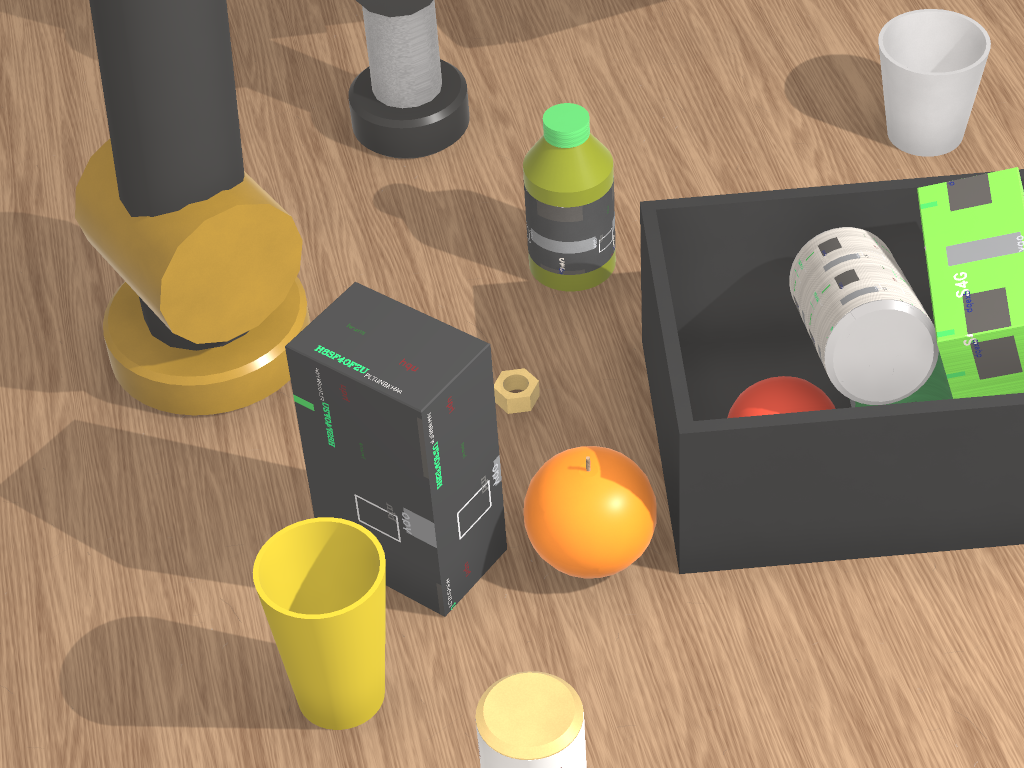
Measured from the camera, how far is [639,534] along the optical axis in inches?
50.45

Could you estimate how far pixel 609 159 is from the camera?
145.1 cm

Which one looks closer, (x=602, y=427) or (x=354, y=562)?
(x=354, y=562)

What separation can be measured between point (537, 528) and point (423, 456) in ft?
0.359

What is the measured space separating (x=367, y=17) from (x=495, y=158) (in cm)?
13.8

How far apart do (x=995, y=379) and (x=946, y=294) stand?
0.187 ft

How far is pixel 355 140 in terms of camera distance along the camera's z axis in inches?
63.91

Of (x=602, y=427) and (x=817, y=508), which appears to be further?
(x=602, y=427)

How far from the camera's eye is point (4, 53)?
1723mm

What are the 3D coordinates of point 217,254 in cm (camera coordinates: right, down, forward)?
(-17.9, -7.9, 135.2)

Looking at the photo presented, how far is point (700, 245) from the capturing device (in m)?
1.391

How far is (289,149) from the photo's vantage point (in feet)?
5.315

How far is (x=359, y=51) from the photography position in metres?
1.700

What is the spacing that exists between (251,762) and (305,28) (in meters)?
0.690

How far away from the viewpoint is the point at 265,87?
1674 millimetres

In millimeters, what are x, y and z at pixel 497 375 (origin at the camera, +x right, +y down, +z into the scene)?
(-9, -6, 1443)

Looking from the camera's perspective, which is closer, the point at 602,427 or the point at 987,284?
the point at 987,284
